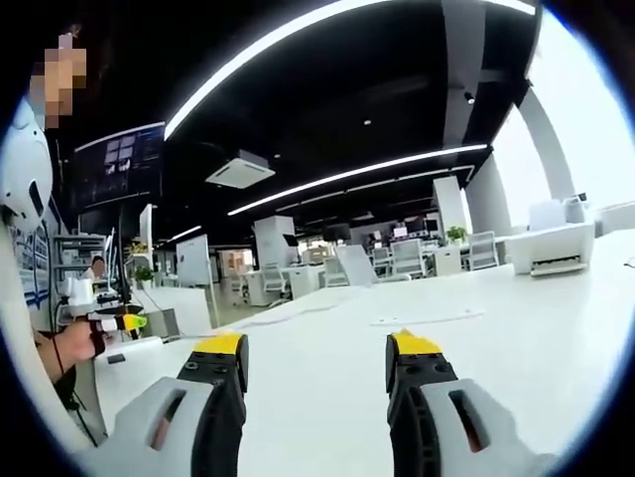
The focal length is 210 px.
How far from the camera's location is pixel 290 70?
1.616m

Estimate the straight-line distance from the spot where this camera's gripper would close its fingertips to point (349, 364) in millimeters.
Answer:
247

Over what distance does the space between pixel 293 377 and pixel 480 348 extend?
318 millimetres

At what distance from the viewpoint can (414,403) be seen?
4.9 centimetres

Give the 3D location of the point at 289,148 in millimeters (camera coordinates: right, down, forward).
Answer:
(-455, -1531, 3187)

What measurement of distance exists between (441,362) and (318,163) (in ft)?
13.333

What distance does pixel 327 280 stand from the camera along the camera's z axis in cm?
369.4

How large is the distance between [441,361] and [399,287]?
35.02 inches

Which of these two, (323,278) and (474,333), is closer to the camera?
(474,333)

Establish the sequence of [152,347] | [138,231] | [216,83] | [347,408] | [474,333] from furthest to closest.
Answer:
[138,231] > [216,83] > [152,347] > [474,333] > [347,408]

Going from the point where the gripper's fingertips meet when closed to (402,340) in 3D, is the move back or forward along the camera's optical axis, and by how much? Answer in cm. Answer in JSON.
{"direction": "back", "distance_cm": 3.2}

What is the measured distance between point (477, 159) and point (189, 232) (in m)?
7.671

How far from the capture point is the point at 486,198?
3.740 m

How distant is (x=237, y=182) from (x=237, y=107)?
5.369 feet

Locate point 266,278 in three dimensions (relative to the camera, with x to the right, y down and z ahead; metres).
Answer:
(-1.007, 0.742, 4.048)

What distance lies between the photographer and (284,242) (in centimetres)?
506.7

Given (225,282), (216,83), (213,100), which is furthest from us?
(225,282)

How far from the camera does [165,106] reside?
61.85 inches

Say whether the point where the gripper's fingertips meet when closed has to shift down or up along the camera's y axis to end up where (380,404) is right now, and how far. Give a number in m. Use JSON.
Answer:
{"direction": "down", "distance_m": 0.143}

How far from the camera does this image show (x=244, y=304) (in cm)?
452.9

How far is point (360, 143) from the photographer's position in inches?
128.35

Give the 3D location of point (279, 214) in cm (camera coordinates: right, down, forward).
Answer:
(-97.6, -71.2, 535.1)

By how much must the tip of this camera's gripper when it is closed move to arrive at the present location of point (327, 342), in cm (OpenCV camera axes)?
(1.3, 16.9, 29.9)

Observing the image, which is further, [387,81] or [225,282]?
[225,282]

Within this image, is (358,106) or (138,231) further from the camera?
(138,231)

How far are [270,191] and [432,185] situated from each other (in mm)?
4387

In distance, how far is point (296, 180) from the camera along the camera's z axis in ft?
14.638
